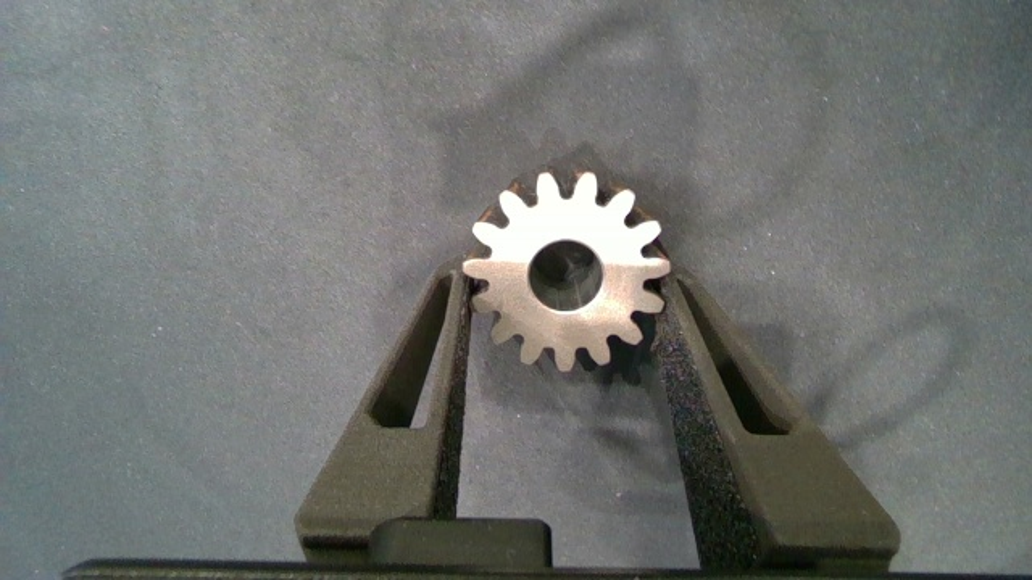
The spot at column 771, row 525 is 7.2 cm above the table.
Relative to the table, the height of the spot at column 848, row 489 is 6.7 cm.
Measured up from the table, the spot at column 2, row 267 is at 0.0 cm.
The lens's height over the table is 12.6 cm.
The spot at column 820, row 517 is 7.1 cm above the table.
